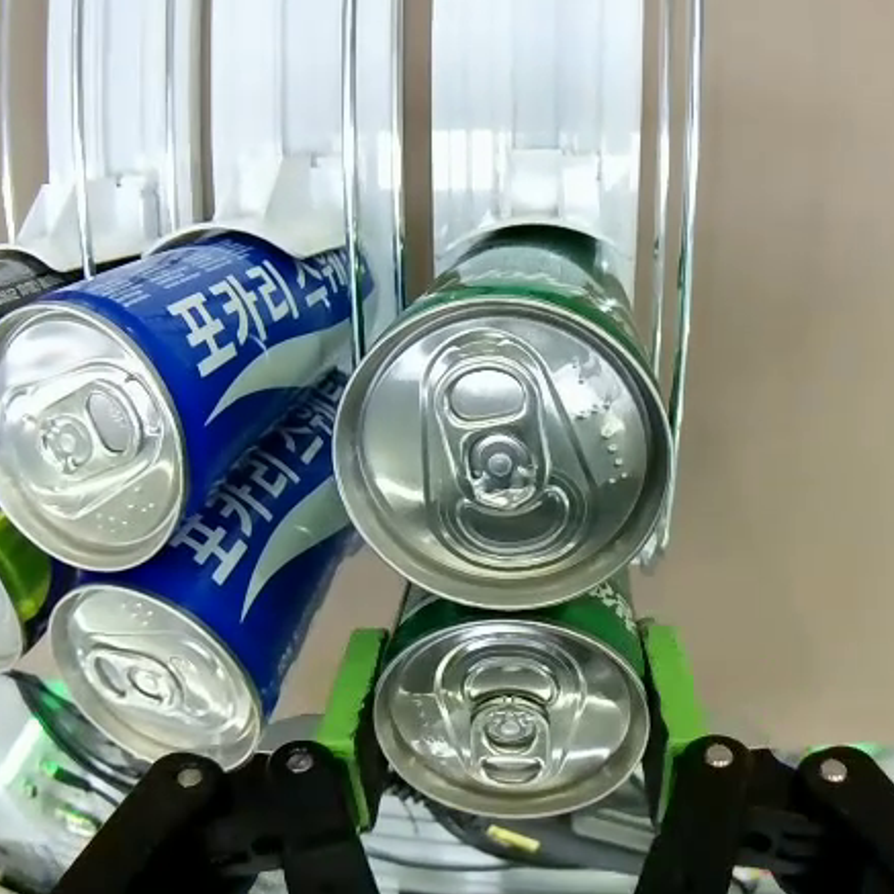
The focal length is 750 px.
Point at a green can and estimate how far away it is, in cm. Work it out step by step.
Position in the image: (510, 714)
Edge pixels: (374, 706), (644, 695)
Size in the image = √((644 - 374)² + (706 - 695)²) = 270 px
Real size ≈ 4.4 cm
Depth = focal length · real size / size in the image = 750 · 4.4 / 270 = 12.2 cm
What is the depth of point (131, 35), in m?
0.205
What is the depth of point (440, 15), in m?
0.202
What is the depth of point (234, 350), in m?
0.135
